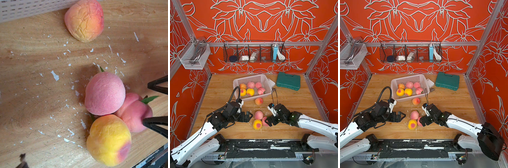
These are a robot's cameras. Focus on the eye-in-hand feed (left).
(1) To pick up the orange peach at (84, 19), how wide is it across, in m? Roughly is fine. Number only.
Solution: 0.07
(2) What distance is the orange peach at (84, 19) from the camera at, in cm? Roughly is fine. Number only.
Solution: 22
